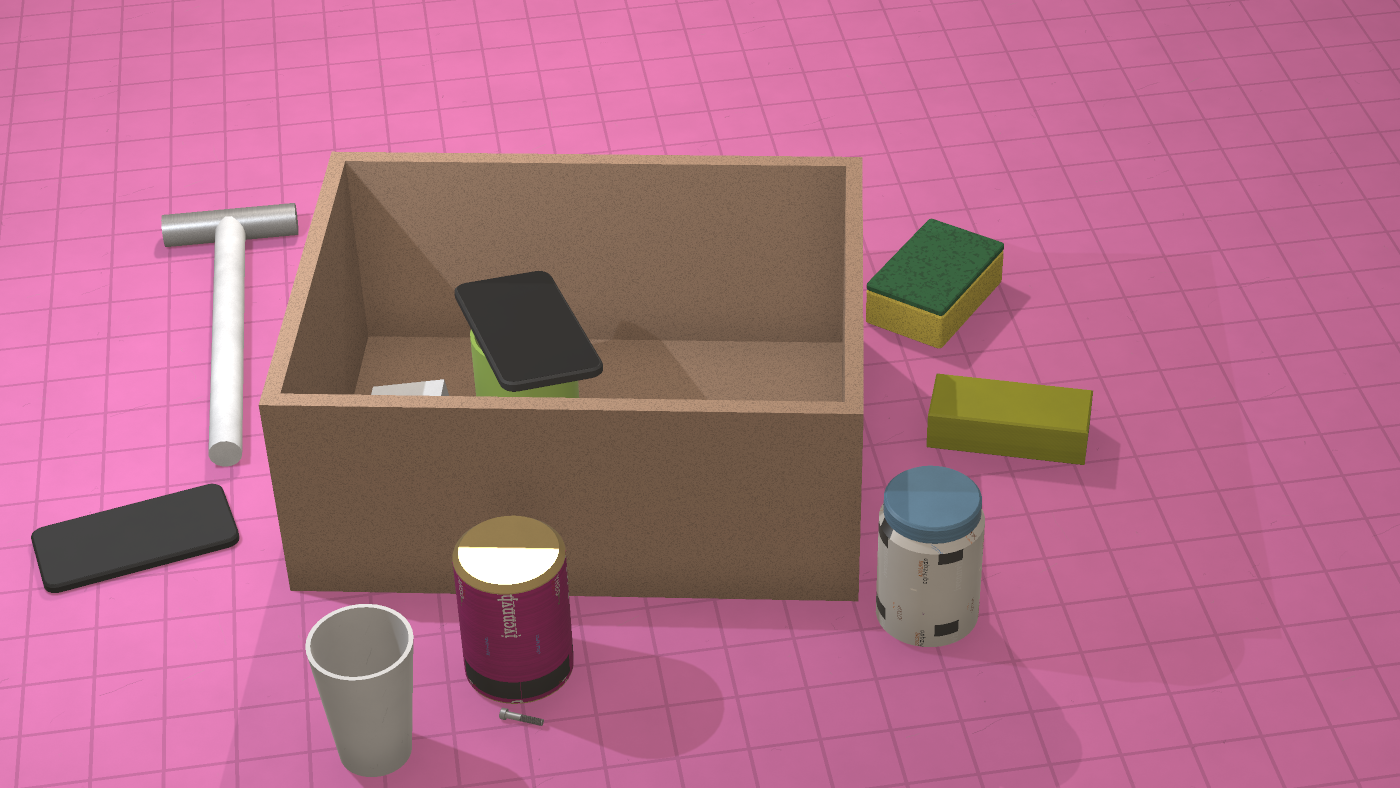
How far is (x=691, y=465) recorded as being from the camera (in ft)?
5.487

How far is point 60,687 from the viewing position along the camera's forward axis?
1.696m

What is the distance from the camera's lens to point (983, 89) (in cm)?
225.1

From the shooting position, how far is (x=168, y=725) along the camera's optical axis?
5.468 ft

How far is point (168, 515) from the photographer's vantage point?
1816 mm

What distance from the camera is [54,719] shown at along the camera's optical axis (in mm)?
1673

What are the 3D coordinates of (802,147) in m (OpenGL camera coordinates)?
(0.089, 0.215, -2.184)

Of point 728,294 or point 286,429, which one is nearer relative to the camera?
point 286,429

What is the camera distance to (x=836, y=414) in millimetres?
1638

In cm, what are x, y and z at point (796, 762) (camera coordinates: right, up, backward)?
(6.3, -24.0, -163.0)

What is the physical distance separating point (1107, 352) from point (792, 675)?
429 millimetres

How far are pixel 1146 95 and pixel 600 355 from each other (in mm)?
601

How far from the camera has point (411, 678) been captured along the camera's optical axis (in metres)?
1.597

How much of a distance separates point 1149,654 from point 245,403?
714 mm

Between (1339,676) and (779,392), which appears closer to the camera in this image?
(1339,676)

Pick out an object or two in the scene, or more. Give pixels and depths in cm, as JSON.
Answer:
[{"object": "block", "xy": [1009, 419], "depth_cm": 184.2}, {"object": "sponge", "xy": [934, 283], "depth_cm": 196.3}]

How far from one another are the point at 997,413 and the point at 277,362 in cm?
53.0

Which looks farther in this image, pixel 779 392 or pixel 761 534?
pixel 779 392
